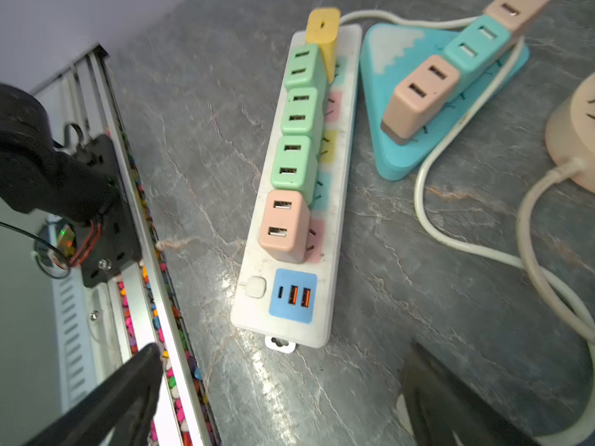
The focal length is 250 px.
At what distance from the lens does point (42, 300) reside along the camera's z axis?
27.2 centimetres

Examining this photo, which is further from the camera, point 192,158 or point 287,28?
point 287,28

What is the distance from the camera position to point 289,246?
16.4cm

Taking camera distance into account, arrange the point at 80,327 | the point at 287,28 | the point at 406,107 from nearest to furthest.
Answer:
the point at 406,107 < the point at 80,327 < the point at 287,28

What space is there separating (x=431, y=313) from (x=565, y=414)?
0.283 feet

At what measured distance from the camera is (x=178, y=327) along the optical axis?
24.3 centimetres

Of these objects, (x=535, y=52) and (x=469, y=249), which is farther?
(x=535, y=52)

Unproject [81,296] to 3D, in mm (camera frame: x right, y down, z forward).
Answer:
(-244, 77, 263)

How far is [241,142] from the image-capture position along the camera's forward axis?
28.8 cm

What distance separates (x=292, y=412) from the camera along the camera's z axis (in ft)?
0.65

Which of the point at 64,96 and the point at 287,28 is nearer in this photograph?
the point at 287,28

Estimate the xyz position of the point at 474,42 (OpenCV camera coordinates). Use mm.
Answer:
(121, -117, 181)

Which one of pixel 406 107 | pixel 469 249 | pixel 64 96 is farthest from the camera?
pixel 64 96

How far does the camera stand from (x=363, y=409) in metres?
0.19

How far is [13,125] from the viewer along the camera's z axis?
17.3 cm

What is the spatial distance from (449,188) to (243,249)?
7.61 inches

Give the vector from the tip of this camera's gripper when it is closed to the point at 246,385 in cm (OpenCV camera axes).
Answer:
(-3.7, 7.8, 11.3)

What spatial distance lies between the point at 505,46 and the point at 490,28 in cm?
1.7

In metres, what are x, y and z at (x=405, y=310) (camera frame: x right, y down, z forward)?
(0.083, 0.064, 0.206)

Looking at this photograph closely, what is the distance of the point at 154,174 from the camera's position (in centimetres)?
30.0

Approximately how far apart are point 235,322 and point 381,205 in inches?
6.22

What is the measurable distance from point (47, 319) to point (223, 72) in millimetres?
353

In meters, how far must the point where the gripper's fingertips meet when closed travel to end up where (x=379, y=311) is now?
0.14

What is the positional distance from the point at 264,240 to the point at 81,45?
0.53 metres

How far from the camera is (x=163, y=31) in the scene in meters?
0.39

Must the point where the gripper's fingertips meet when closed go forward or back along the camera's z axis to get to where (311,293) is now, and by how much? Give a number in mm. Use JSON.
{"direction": "forward", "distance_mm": 96}

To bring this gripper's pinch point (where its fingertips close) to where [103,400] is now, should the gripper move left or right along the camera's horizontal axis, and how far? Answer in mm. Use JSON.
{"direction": "left", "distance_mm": 49}
